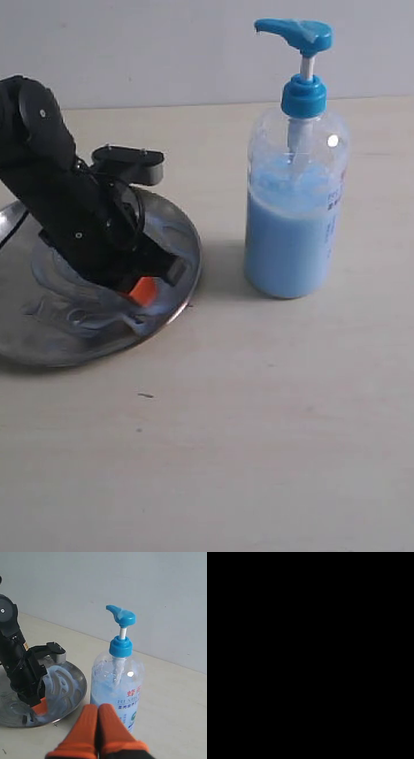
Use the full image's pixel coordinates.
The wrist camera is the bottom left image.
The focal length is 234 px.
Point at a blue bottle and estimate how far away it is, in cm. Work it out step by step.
Pixel: (117, 681)
Endpoints: (94, 663), (143, 672)
Span in the image = √((143 - 94)² + (672 - 663)²) = 50 px
True span ≈ 8.5 cm
Distance from the camera = focal length · true span / span in the image = 234 · 8.5 / 50 = 39.8 cm
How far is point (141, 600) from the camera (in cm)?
68.2
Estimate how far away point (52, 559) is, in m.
0.782
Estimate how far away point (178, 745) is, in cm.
47.1
